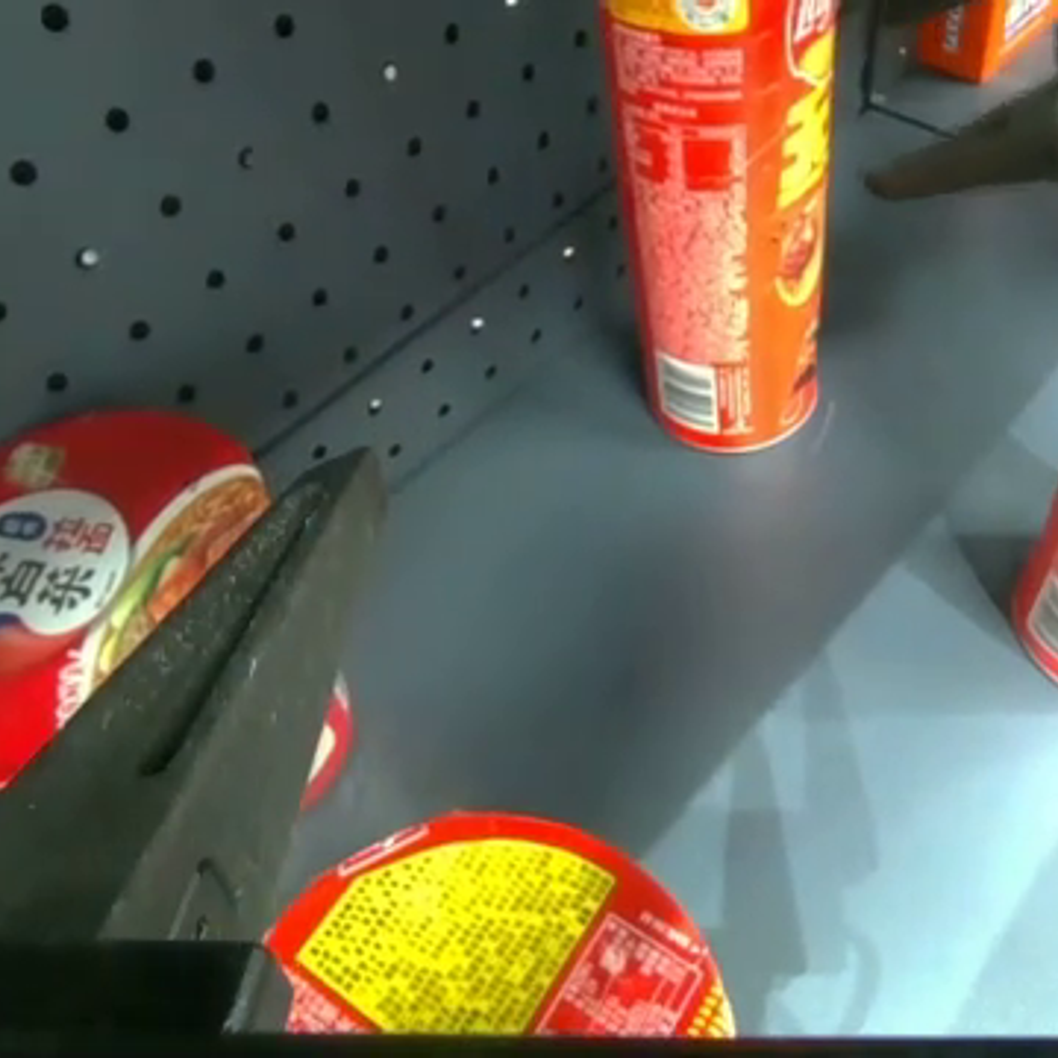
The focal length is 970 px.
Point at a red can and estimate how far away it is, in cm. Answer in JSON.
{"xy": [718, 63], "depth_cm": 24.6}
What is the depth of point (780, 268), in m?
0.304
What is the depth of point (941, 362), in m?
0.377
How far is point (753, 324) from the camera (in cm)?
31.7
